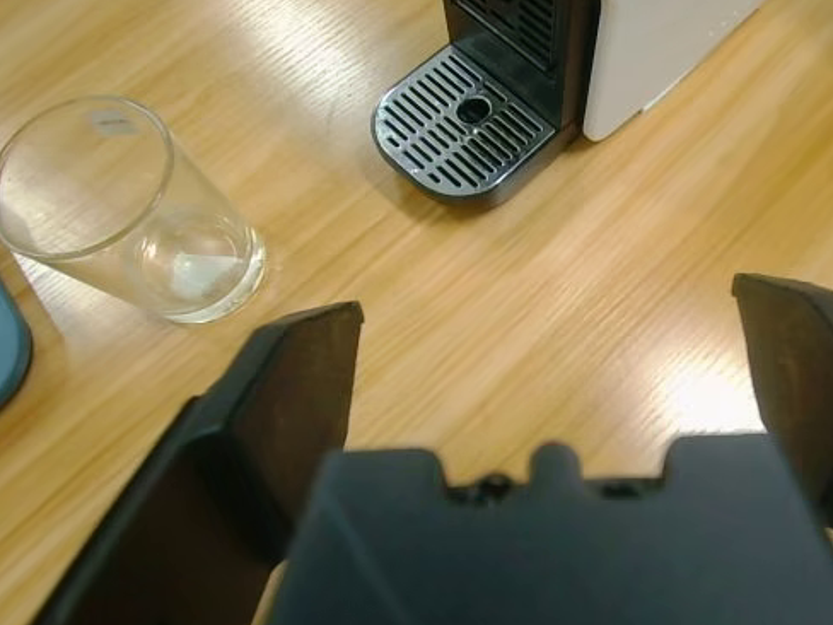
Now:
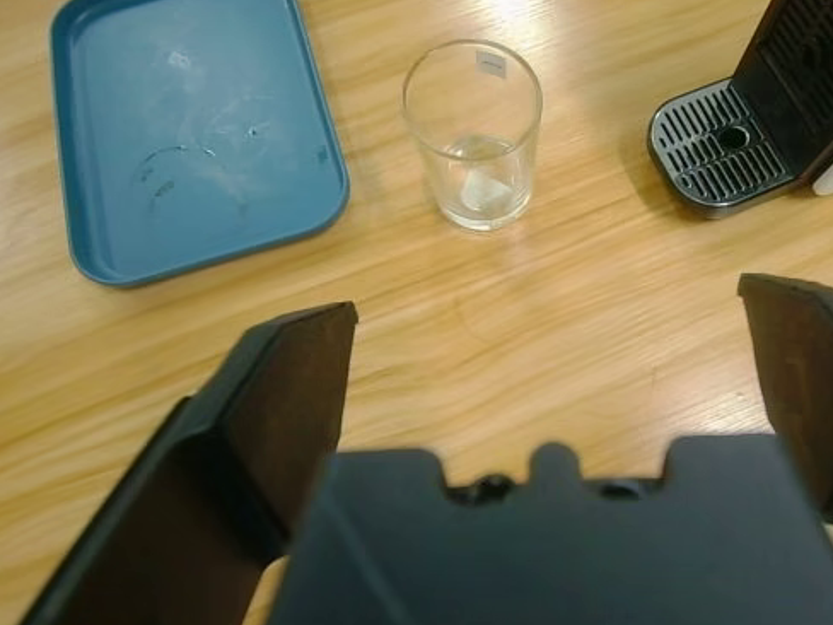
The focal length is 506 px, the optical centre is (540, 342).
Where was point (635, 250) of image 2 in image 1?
[414, 273]
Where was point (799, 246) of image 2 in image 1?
[597, 202]
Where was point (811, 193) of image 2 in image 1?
[588, 141]
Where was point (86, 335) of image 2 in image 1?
out of view
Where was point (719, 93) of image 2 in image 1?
[441, 65]
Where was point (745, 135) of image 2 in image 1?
[485, 103]
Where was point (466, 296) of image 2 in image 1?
hidden
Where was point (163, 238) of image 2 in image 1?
out of view
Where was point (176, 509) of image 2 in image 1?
on the gripper
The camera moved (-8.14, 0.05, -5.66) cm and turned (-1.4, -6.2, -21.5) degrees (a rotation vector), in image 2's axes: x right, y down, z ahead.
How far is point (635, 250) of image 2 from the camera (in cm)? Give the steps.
Same point in image 1: (414, 273)
Lens distortion: small
With the camera's turn undone = (414, 273) rotated by (1.4, 6.2, 21.5) degrees = (505, 231)
Shift in x = 505 - 635 = -130 px
Pixels from centre = 505 - 540 = -35 px
Depth = (focal length * move right - pixels from centre * move ahead) / shift = (506 * (-8.14) - (-35) * (-5.66)) / (-130) = (-4118.84 - 198.1) / (-130) = -4316.94 / (-130) = 33.2 cm
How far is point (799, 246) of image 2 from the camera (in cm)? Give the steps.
Same point in image 1: (597, 202)
Lens distortion: small
With the camera's turn undone = (597, 202) rotated by (1.4, 6.2, 21.5) degrees = (704, 227)
Shift in x = 704 - 799 = -95 px
Pixels from centre = 704 - 540 = 164 px
Depth = (focal length * move right - pixels from centre * move ahead) / shift = (506 * (-8.14) - 164 * (-5.66)) / (-95) = (-4118.84 - (-928.24)) / (-95) = -3190.6 / (-95) = 33.6 cm
